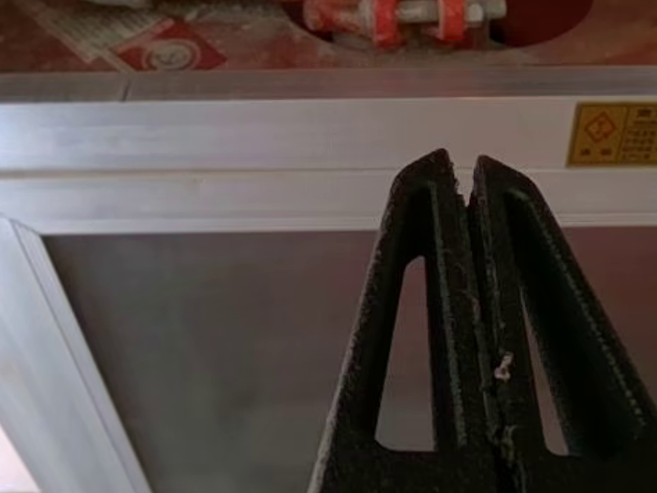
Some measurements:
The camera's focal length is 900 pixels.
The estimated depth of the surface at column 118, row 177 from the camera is 38.6 centimetres.
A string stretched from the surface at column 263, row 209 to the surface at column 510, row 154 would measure 10.9 centimetres.
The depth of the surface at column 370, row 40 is 39.2 centimetres.
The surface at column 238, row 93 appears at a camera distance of 35.5 centimetres.
